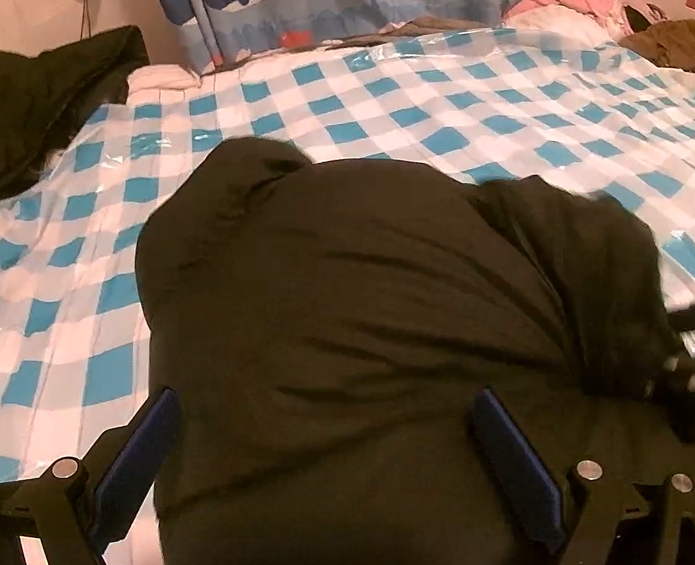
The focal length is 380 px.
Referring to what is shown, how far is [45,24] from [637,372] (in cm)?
143.5

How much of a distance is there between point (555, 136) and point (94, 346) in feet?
2.065

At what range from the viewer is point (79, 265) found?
0.391 meters

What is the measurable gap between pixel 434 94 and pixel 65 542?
70.3 cm

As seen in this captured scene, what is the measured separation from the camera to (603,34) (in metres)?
0.796

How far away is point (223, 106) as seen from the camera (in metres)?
0.637

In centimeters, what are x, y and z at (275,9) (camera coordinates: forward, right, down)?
(83.2, -18.5, -74.9)

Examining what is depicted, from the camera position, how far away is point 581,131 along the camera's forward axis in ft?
1.574

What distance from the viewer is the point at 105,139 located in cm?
52.8

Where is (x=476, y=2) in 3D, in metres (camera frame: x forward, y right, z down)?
(0.867, 0.404, -0.837)

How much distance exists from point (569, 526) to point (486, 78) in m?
0.768

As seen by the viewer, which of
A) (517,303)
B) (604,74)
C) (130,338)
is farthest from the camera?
(604,74)

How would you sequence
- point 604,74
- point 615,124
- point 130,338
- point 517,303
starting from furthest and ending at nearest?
point 604,74, point 615,124, point 130,338, point 517,303

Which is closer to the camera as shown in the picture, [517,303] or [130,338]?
[517,303]

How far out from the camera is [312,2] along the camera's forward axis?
82.8 centimetres

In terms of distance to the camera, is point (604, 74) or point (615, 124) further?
point (604, 74)

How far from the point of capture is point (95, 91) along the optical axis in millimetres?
589

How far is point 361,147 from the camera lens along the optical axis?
0.525 m

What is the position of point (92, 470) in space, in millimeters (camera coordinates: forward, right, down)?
(61, -55, 41)

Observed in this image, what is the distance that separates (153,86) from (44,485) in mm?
845

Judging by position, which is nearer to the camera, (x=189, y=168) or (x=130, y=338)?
(x=130, y=338)

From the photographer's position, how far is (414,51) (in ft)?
2.215

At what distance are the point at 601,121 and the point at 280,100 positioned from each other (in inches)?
22.75
